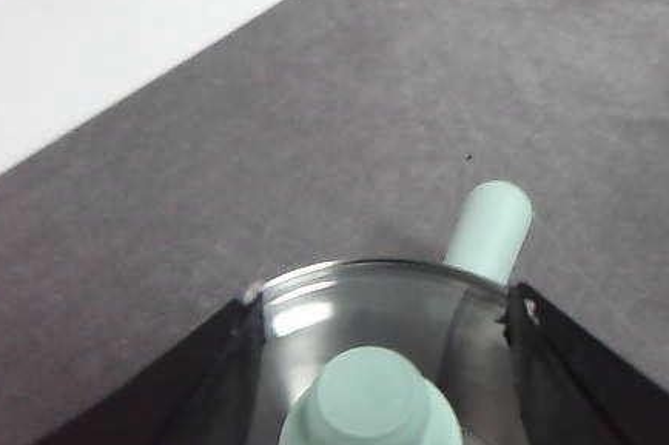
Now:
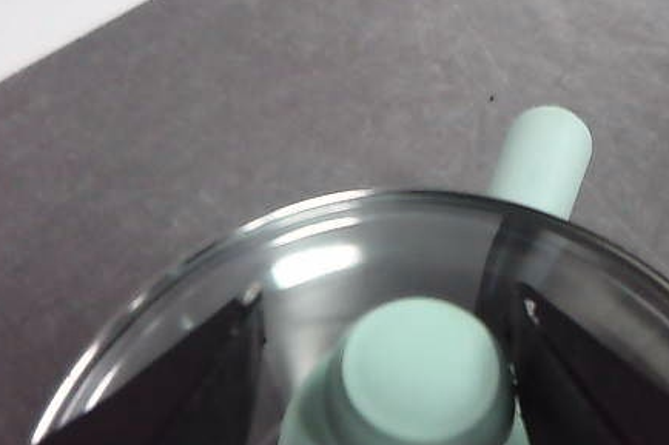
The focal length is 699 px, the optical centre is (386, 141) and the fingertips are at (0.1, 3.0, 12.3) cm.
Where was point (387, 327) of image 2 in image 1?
[345, 366]
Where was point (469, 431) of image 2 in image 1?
[398, 430]
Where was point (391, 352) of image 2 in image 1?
[347, 382]
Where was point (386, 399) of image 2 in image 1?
[343, 413]
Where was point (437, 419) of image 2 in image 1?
[376, 423]
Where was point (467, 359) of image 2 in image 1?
[399, 385]
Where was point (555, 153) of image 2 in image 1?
[498, 223]
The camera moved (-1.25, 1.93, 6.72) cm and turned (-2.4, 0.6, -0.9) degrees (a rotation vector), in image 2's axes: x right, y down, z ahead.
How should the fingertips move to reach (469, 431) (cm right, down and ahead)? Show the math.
Same point in image 1: (398, 430)
Lens distortion: small
Without the rotation = (398, 430) rotated by (2.4, -0.6, 0.9) degrees = (386, 396)
Parallax in x = 386 - 469 = -83 px
Pixels from centre = 386 - 386 = 0 px
Depth = (focal length * move right - pixels from centre * move ahead) / parallax = (699 * (-1.25) - 0 * 6.72) / (-83) = (-873.75 - 0) / (-83) = -873.75 / (-83) = 10.5 cm
Right of the camera = (x - centre x) * depth / focal length = (469 - 386) * 10.5 / 699 = 1.2 cm
Down from the camera = (y - centre y) * depth / focal length = (431 - 141) * 10.5 / 699 = 4.4 cm
Offset = (right, down, depth) - fingertips = (1.2, 4.4, 10.5) - (0.1, 3.0, 12.3) = (1.1, 1.4, -1.8) cm
If I closed now, would that point be between the fingertips? yes
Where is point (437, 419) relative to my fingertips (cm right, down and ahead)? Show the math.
Same point in image 1: (376, 423)
Lens distortion: small
Without the rotation = (376, 423) rotated by (2.4, -0.6, 0.9) degrees = (365, 389)
Parallax in x = 365 - 437 = -72 px
Pixels from centre = 365 - 386 = -21 px
Depth = (focal length * move right - pixels from centre * move ahead) / parallax = (699 * (-1.25) - (-21) * 6.72) / (-72) = (-873.75 - (-141.12)) / (-72) = -732.63 / (-72) = 10.2 cm
Right of the camera = (x - centre x) * depth / focal length = (437 - 386) * 10.2 / 699 = 0.7 cm
Down from the camera = (y - centre y) * depth / focal length = (419 - 141) * 10.2 / 699 = 4.1 cm
Offset = (right, down, depth) - fingertips = (0.7, 4.1, 10.2) - (0.1, 3.0, 12.3) = (0.6, 1.1, -2.1) cm
If I closed now, would that point be between the fingertips? yes
